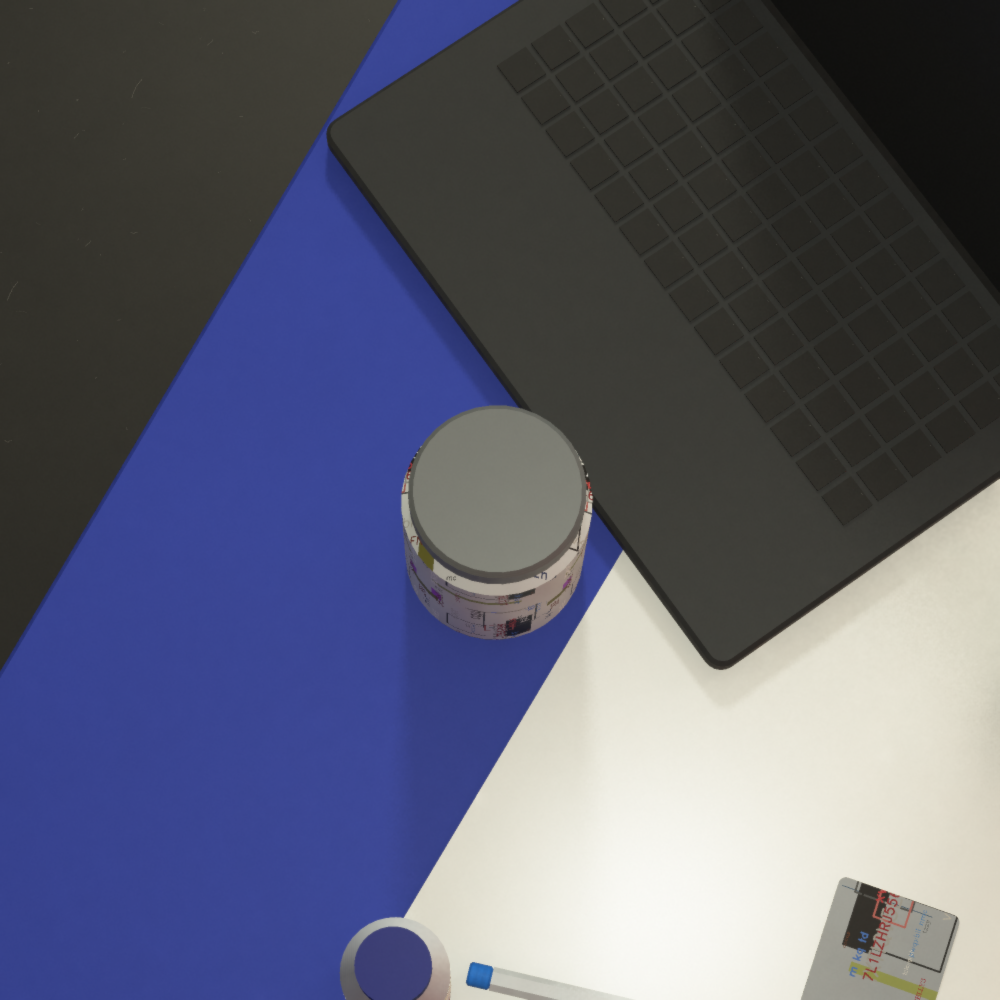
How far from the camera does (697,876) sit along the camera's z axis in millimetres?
1217

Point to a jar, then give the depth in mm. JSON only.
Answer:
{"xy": [495, 521], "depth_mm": 1137}

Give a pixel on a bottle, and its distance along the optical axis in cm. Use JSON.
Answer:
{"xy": [395, 963], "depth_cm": 109.7}

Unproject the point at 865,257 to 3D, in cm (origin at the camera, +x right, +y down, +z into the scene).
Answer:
(16.4, -10.9, 127.4)

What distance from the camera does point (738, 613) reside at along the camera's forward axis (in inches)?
48.55

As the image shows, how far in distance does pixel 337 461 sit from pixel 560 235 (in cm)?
14.3

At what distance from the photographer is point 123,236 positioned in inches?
85.25

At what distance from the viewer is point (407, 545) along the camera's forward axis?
1.179 meters

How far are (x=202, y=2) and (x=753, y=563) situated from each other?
1.113 meters

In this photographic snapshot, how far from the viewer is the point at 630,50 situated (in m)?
1.297

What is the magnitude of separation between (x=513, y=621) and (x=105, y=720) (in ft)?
0.605

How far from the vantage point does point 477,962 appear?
120.7 cm

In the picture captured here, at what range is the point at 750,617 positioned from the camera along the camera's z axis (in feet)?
4.045

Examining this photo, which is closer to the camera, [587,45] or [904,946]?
[904,946]

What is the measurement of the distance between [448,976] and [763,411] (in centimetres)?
29.5

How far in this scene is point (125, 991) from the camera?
1204 mm

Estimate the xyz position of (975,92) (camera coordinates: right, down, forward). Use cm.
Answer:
(19.8, -17.0, 118.6)

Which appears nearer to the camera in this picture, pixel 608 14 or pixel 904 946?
pixel 904 946
